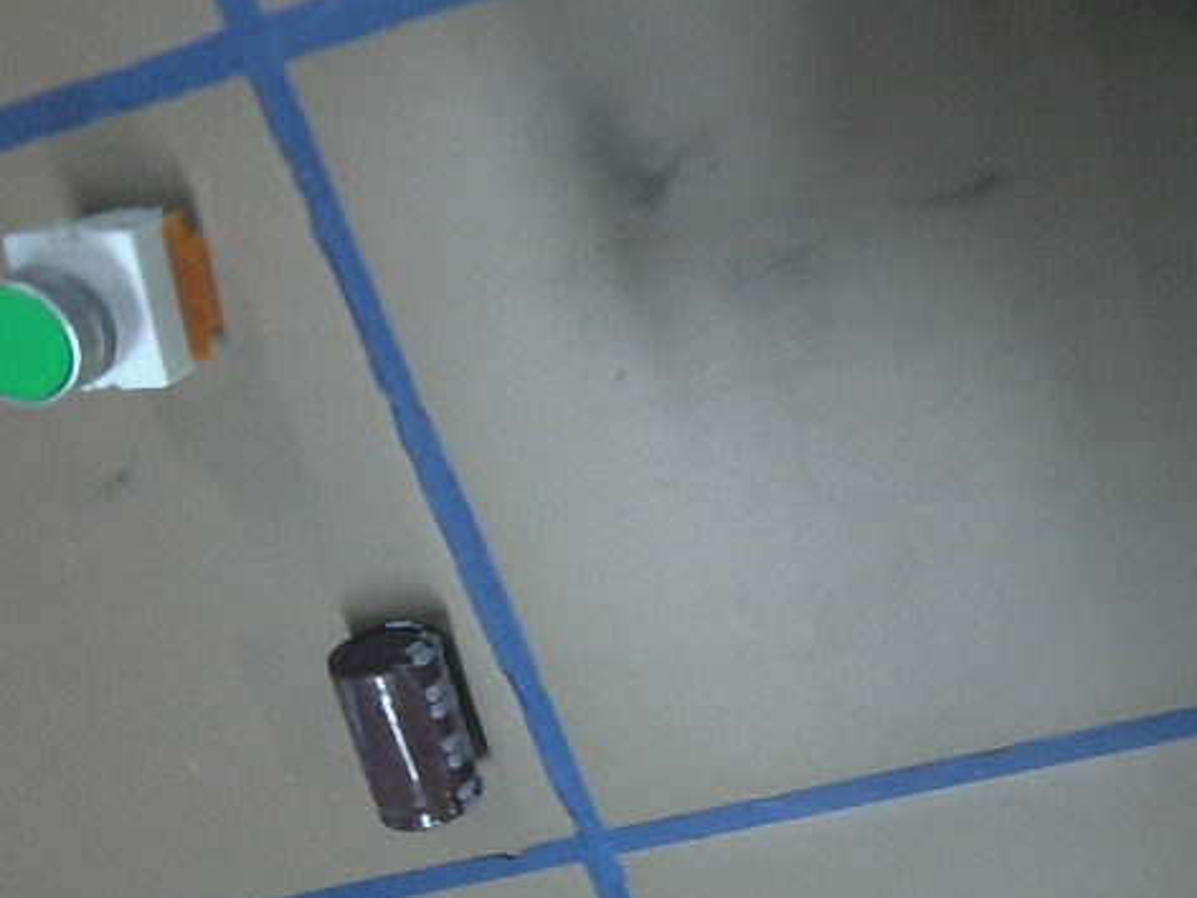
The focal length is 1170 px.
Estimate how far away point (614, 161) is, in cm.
28.0
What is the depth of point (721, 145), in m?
0.277
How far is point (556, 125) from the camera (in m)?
0.278
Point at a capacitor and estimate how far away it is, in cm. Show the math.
Location: (407, 706)
Edges: (380, 628), (447, 820)
Apparent span = √((447 − 380)² + (820 − 628)²) = 203 px
Actual span ≈ 5.6 cm
Depth = focal length × actual span / apparent span = 1170 × 5.6 / 203 = 32.3 cm
